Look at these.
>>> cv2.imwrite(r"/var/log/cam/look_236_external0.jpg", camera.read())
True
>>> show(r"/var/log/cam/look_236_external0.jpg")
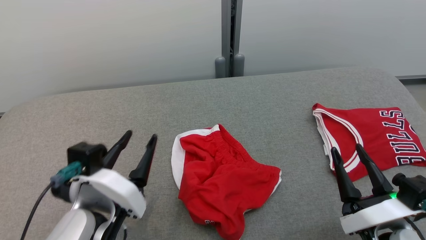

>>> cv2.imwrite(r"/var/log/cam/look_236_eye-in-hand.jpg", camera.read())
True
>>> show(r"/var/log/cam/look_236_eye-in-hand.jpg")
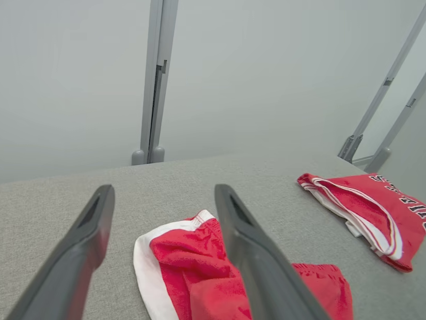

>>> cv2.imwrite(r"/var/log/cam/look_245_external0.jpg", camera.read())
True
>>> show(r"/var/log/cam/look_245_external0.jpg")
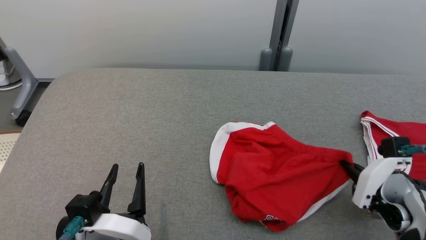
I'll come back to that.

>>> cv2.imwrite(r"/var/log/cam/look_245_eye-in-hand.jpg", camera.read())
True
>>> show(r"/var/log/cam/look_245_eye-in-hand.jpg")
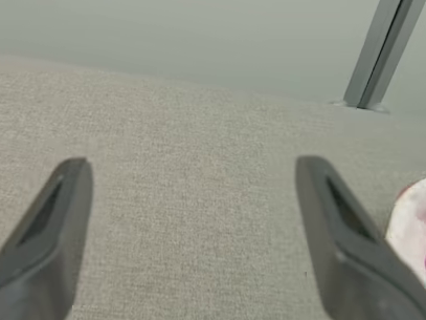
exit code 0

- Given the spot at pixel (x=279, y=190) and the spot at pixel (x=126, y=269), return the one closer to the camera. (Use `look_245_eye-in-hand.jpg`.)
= spot at pixel (x=126, y=269)
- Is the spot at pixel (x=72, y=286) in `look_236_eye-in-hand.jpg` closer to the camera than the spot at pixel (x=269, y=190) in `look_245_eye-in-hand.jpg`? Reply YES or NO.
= YES
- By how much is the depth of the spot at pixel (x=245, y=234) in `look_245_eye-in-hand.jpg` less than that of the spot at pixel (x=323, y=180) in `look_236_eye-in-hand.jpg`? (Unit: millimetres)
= 177
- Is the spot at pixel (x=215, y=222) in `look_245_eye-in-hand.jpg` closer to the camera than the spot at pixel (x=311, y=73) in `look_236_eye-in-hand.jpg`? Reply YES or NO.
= YES
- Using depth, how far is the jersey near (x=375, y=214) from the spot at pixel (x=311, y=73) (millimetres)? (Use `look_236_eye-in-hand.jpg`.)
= 641
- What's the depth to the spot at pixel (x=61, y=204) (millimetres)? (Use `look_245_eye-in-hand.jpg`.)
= 89
